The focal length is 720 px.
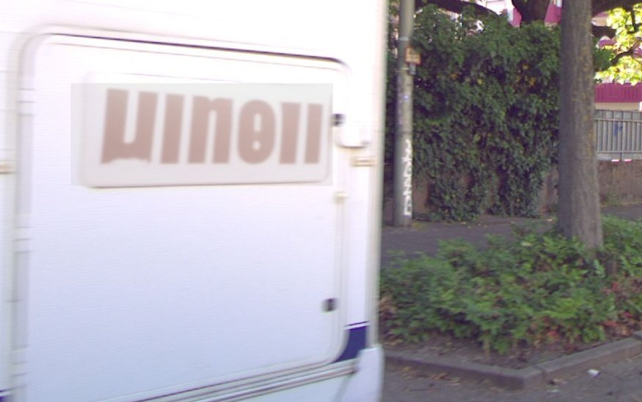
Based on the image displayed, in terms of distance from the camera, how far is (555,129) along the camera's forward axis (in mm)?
11379

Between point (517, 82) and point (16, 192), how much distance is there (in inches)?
401

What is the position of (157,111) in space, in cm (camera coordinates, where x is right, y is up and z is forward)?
(-51, 27, 238)

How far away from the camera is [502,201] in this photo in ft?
36.1

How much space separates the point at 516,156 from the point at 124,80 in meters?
9.20

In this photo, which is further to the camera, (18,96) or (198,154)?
(198,154)

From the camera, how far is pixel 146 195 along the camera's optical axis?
2346 millimetres

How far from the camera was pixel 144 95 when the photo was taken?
2.33m

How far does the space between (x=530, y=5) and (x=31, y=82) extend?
51433mm

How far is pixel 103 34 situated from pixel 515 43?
8693mm

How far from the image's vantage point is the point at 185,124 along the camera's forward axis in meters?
2.42

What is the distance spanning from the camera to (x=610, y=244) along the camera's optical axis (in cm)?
596

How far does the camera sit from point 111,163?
7.62 ft

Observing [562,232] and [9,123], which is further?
[562,232]

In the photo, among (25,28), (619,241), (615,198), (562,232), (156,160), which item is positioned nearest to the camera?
(25,28)

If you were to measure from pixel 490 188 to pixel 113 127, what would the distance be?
9.11 m

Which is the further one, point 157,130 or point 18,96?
point 157,130

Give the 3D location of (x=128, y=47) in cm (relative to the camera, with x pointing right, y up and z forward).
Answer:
(-57, 45, 228)

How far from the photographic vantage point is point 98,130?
7.47 ft

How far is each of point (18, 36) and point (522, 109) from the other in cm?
913

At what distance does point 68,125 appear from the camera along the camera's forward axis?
2.25 meters

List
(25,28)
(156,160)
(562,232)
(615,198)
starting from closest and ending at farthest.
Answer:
(25,28)
(156,160)
(562,232)
(615,198)

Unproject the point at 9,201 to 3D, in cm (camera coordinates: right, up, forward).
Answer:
(-85, 1, 218)
